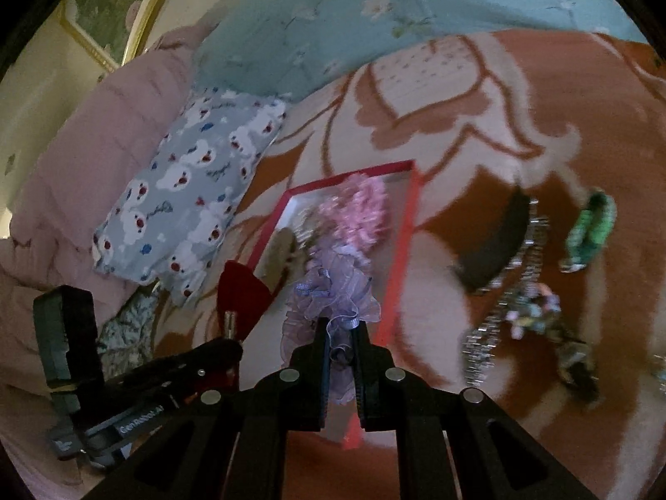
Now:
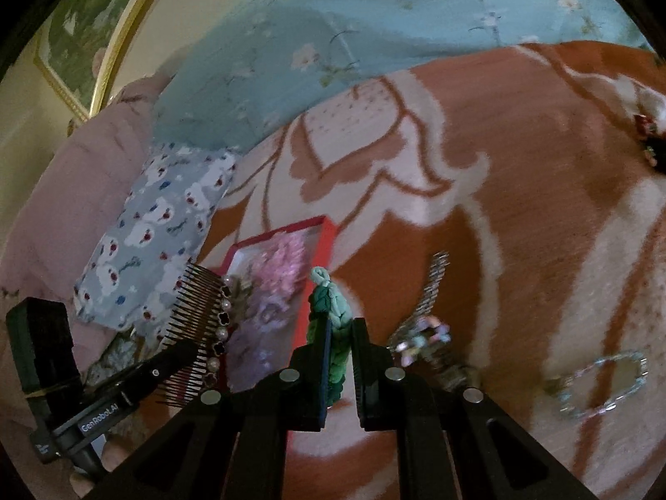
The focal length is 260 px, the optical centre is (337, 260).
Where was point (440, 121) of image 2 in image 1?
[525, 88]
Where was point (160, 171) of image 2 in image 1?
[202, 112]
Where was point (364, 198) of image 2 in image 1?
[452, 150]
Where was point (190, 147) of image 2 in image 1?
[236, 92]
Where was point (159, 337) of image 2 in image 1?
[187, 292]
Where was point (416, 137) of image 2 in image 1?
[502, 99]
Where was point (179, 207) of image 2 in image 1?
[222, 150]
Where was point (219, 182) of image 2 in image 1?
[268, 128]
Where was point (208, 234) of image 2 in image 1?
[251, 182]
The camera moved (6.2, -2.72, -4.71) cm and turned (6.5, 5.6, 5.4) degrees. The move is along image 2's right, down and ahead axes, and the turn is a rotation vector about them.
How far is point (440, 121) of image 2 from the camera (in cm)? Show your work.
Match in image 1: (525, 88)
Lens distortion: too large to triangulate
Depth by eye ≈ 32.8 cm
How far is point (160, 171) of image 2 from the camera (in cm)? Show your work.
Match in image 1: (202, 112)
Lens distortion: too large to triangulate
Depth by eye ≈ 50.4 cm
